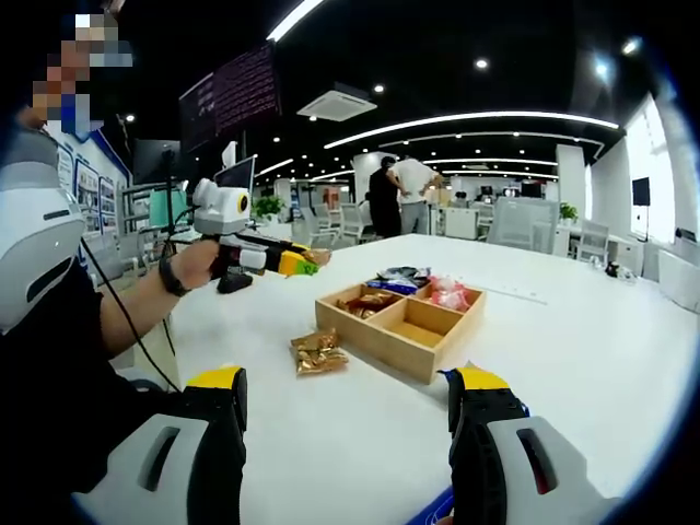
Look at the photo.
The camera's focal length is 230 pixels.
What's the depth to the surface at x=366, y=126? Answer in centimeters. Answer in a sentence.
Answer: The distance from the camera to the surface at x=366, y=126 comes out to 421 cm.
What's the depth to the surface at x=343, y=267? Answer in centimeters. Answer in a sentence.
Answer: The distance from the camera to the surface at x=343, y=267 comes out to 69 cm.
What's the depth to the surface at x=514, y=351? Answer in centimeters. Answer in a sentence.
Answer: The distance from the camera to the surface at x=514, y=351 comes out to 24 cm.
